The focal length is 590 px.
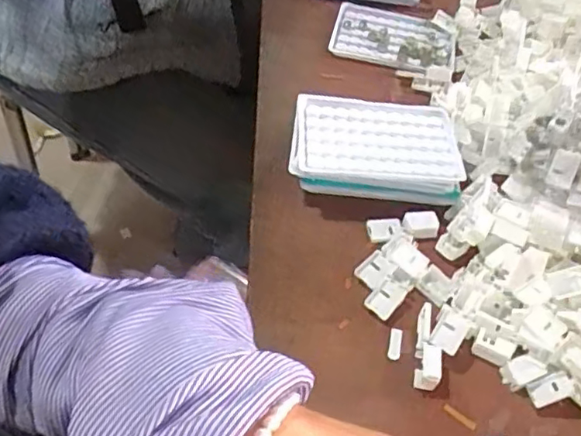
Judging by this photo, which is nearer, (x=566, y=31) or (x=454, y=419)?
(x=454, y=419)

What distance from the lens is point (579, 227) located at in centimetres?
38.9

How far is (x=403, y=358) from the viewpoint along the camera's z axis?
0.386 meters

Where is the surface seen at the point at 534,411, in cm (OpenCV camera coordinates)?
(15.7, 12.5, 36.7)

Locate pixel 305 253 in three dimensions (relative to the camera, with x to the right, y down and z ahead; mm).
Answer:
(12, 26, 439)

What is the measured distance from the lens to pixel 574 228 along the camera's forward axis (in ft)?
1.283

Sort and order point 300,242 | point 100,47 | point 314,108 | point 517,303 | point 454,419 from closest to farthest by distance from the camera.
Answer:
point 454,419, point 517,303, point 300,242, point 314,108, point 100,47

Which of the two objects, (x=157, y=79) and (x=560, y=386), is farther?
(x=157, y=79)

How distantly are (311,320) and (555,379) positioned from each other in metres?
0.165

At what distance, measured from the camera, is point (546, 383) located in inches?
14.65

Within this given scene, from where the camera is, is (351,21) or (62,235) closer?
(62,235)

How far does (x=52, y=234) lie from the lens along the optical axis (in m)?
0.357

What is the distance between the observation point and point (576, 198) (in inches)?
16.39

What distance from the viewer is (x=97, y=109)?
0.817 metres

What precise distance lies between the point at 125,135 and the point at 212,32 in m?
0.196

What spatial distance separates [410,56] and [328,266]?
28.5cm

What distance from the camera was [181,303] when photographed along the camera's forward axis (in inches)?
11.76

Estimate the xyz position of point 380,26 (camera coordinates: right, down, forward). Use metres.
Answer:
(0.099, -0.209, 0.643)

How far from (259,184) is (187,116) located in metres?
0.380

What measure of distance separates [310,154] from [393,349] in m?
0.163

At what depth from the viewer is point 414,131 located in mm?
487

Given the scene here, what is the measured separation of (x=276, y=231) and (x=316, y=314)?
0.079 meters

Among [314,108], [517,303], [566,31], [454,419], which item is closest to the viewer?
[454,419]
